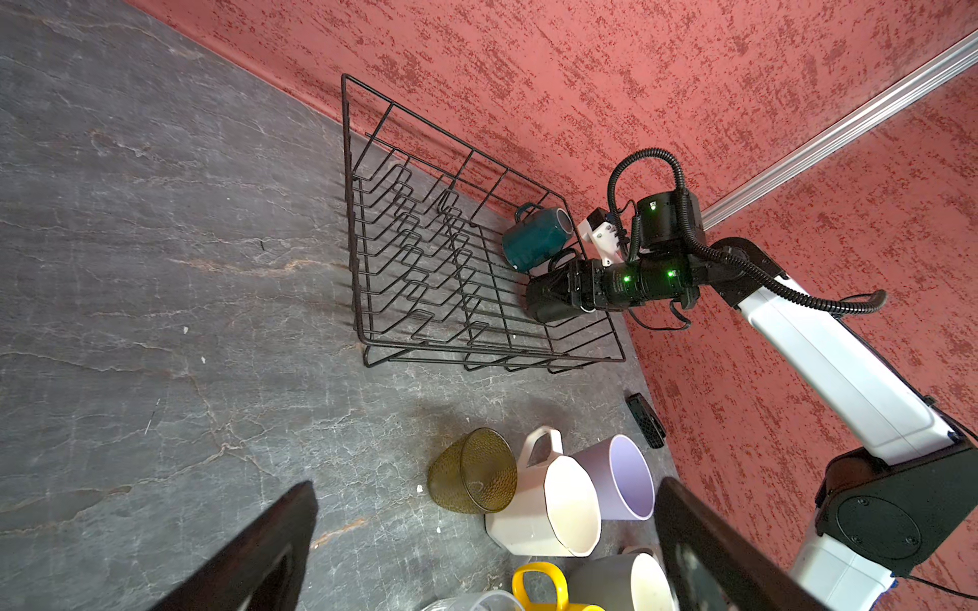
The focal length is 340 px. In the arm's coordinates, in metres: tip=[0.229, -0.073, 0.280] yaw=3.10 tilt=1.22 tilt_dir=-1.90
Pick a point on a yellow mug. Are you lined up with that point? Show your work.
Yellow mug: pixel (538, 567)
Where the gripper would land if it went straight down: (256, 559)
Error right in the image ~ 0.243 m
Error up in the image ~ -0.003 m
Image right, in the arm's axes = (cos(yaw), sin(yaw)) = (cos(3.10), sin(3.10)) = (-0.999, 0.042)
Image up, in the arm's axes = (-sin(yaw), cos(yaw)) = (-0.042, -0.999)
Move = error right * image right + error up * image up = 0.243 * (-0.999, 0.042) + (-0.003) * (-0.042, -0.999) = (-0.243, 0.013) m
New position = tip + move = (0.229, -0.073) + (-0.243, 0.013) = (-0.014, -0.060) m
Distance to move = sqrt((-0.243)**2 + 0.013**2) = 0.243 m
Lined up (within 0.02 m)? 0.243 >= 0.02, so no
